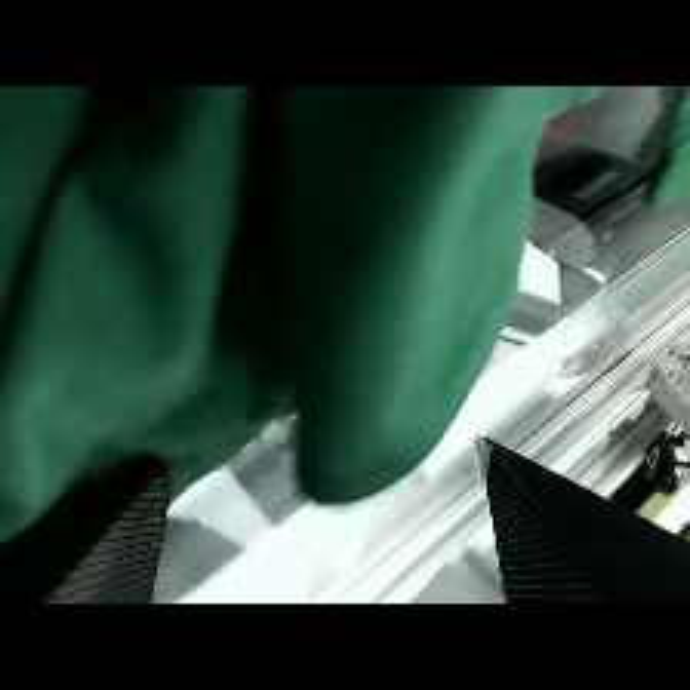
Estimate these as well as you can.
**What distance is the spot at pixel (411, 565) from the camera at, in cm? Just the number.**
35.6

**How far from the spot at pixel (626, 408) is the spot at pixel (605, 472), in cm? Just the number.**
10.8

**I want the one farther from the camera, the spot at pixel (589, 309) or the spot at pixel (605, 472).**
spot at pixel (605, 472)

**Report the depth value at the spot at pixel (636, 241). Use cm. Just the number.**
33.6

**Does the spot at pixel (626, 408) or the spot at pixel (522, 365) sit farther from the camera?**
spot at pixel (626, 408)

